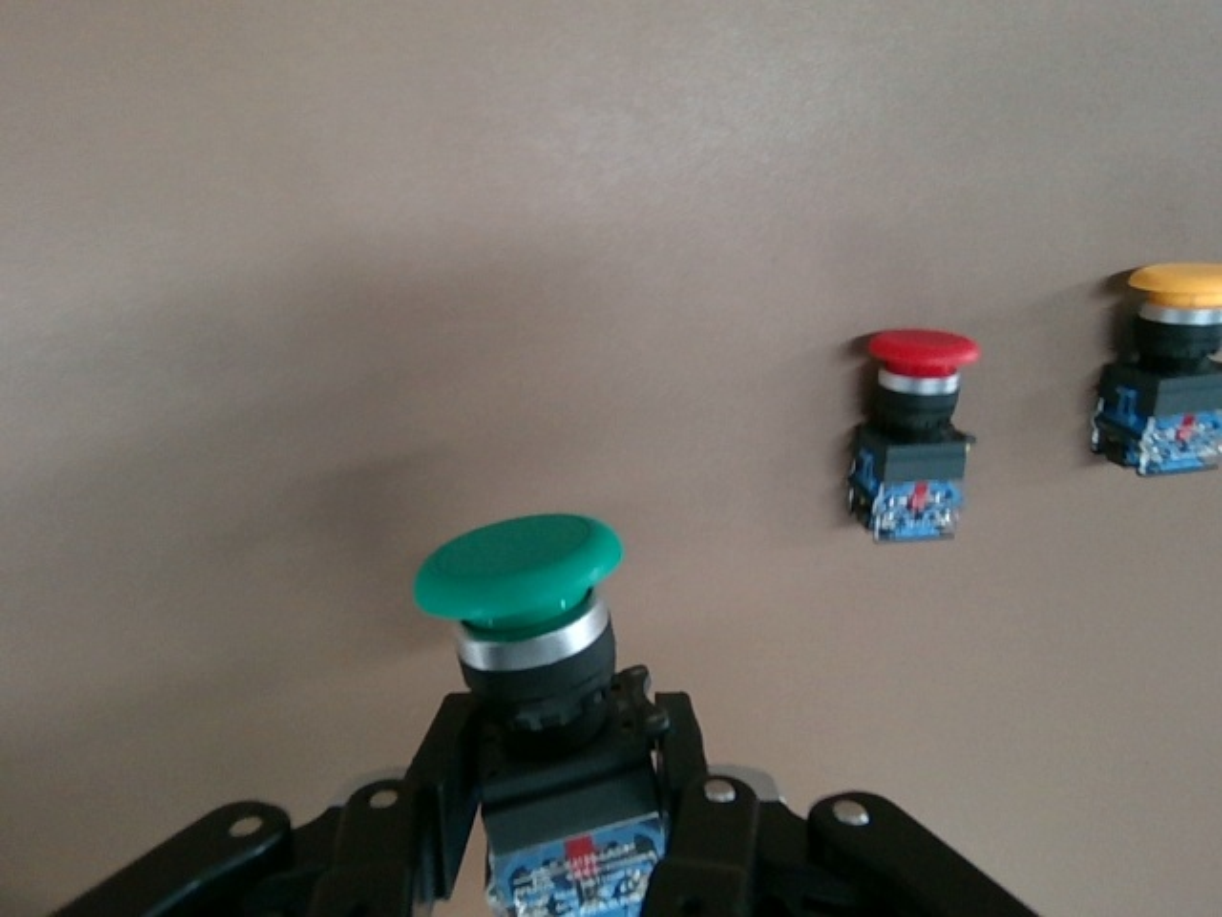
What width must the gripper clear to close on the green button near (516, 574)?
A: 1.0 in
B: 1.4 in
B
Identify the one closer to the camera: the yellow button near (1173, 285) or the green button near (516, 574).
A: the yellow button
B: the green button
B
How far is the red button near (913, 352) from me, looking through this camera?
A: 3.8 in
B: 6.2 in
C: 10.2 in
C
